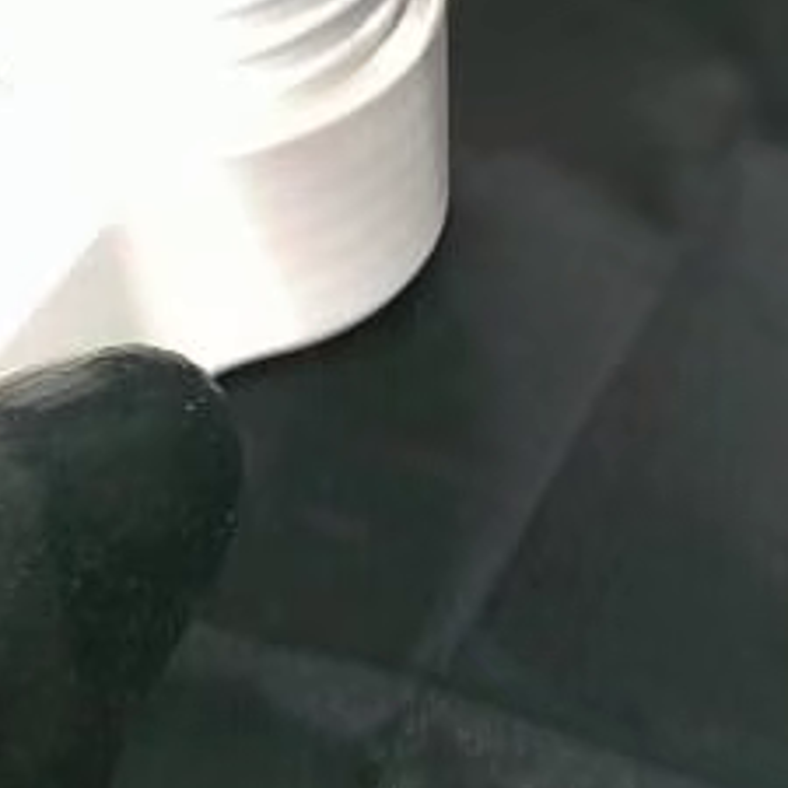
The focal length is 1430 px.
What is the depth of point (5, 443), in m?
0.08
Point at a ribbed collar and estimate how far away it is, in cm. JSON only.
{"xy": [260, 117], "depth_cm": 15.5}
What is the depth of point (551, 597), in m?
0.15
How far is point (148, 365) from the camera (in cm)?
9.6
